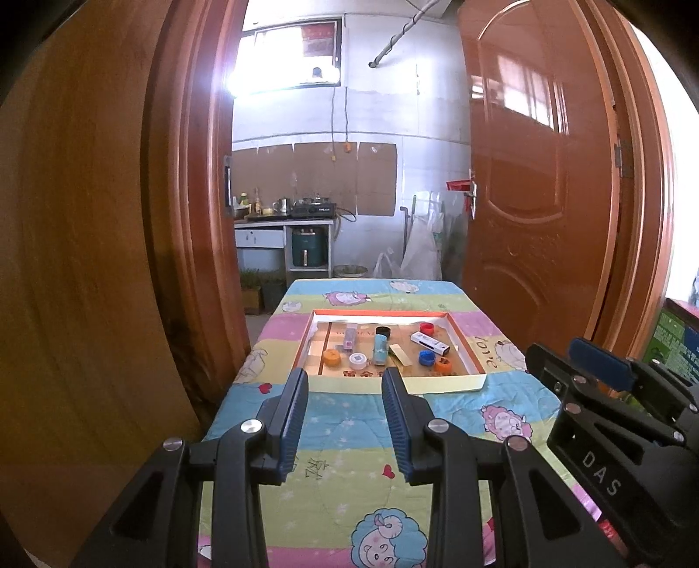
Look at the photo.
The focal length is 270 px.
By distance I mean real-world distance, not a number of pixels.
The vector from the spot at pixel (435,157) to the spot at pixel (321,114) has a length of 1.08m.
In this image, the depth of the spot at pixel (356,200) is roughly 2.21m.
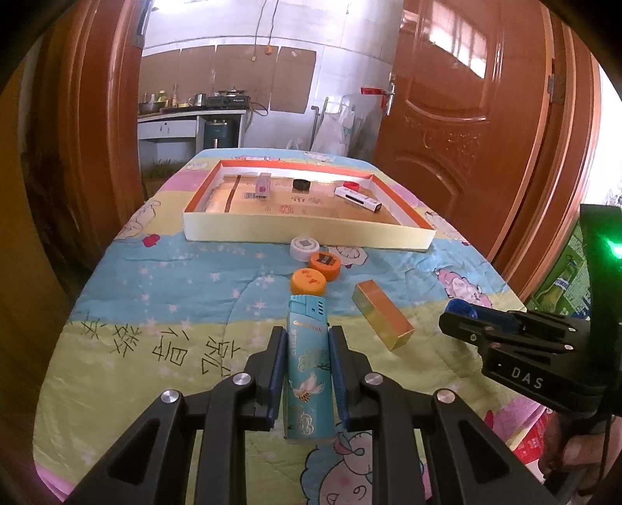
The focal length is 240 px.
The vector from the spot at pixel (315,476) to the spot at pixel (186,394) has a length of 0.09m.
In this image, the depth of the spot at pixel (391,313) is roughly 0.17m.
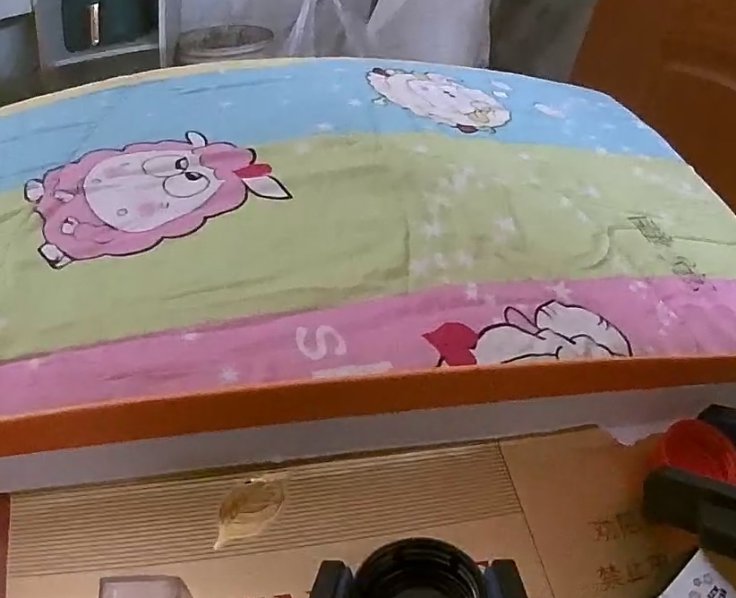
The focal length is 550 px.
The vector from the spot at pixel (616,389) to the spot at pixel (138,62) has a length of 1.52m.
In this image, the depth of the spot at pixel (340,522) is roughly 0.13m.
